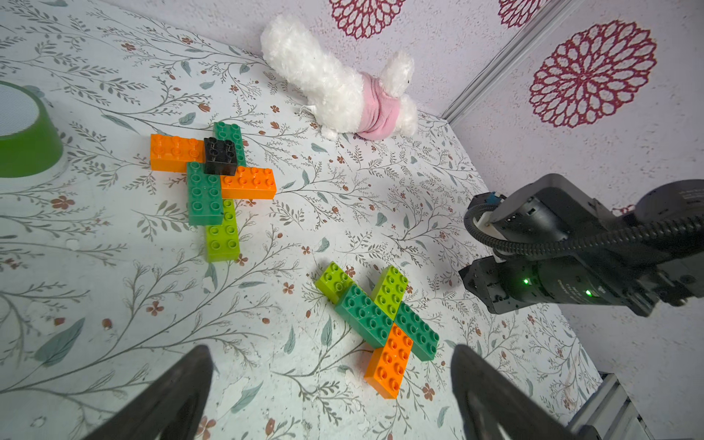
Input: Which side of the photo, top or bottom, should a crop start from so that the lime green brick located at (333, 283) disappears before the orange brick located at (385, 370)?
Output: Top
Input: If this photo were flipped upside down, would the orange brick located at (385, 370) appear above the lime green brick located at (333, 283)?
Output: Yes
